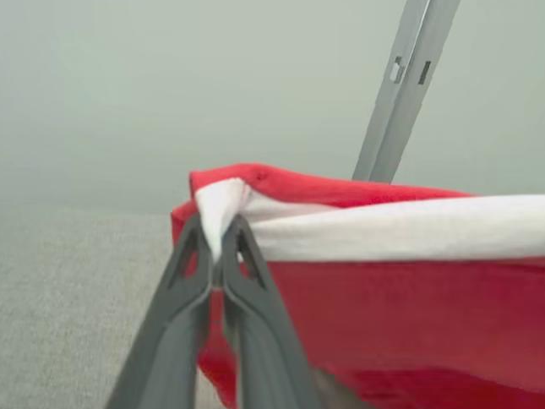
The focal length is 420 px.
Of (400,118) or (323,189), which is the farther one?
(400,118)

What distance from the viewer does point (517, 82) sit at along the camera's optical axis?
68.8cm

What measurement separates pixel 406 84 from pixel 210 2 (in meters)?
0.316

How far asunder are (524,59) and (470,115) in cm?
10.3

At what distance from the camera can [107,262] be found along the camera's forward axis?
0.301 metres

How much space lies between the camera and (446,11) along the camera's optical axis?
62.0cm

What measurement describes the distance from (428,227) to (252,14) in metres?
0.534

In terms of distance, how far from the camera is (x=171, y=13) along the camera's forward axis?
1.801 feet

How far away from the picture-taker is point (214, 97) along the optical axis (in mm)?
612

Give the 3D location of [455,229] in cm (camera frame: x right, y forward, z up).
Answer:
(4.6, 11.4, -0.6)

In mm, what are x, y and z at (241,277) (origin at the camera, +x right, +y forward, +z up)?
(-6, 82, -15)

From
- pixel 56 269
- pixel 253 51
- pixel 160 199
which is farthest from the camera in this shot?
pixel 160 199

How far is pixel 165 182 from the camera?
26.08 inches

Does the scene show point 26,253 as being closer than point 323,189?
No

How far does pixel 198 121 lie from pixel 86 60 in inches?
7.21

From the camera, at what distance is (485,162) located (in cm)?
74.6

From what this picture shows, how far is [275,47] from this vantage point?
598mm

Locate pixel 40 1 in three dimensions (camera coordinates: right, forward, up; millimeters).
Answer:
(-309, 507, 275)

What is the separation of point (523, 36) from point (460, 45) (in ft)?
0.299

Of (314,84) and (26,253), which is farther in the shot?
(314,84)

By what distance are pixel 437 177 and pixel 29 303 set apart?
667 millimetres

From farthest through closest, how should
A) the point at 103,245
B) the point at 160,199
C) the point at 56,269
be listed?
1. the point at 160,199
2. the point at 103,245
3. the point at 56,269

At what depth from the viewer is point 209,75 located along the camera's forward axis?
1.958 ft
